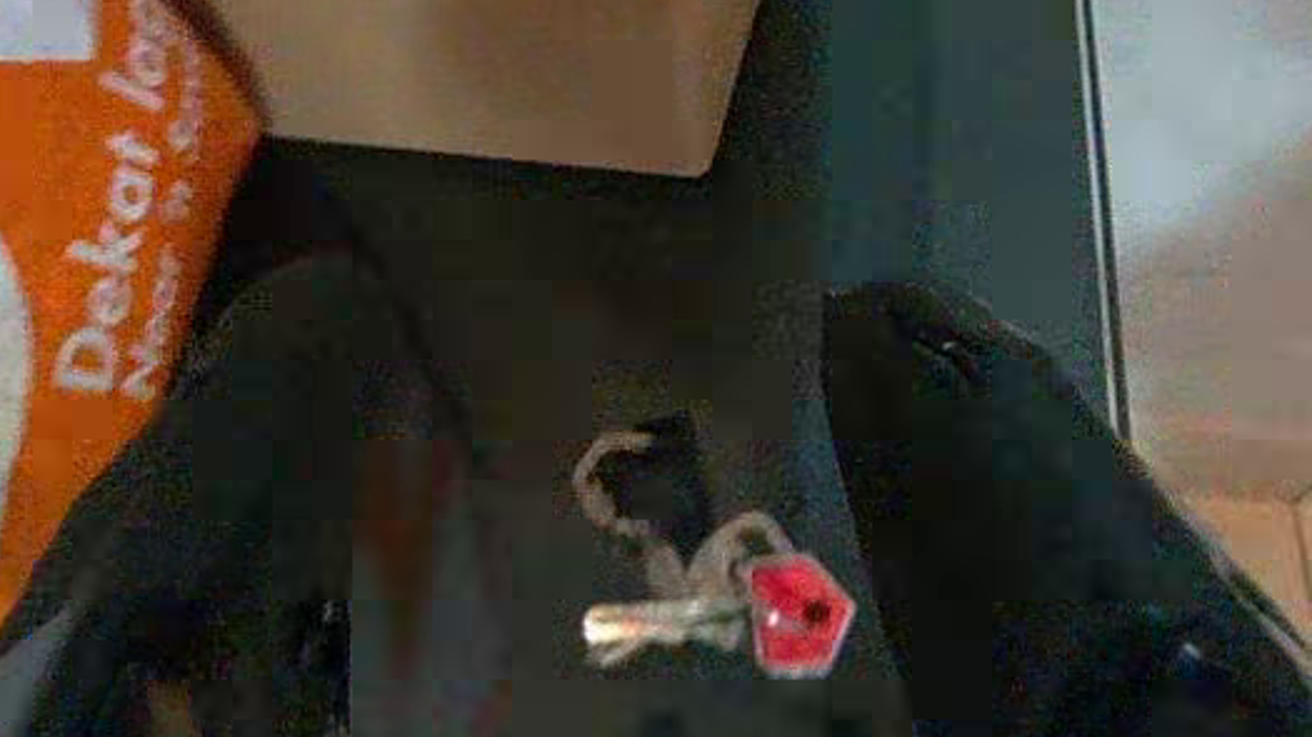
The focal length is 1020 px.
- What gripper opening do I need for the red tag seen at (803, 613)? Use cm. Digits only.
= 1.9
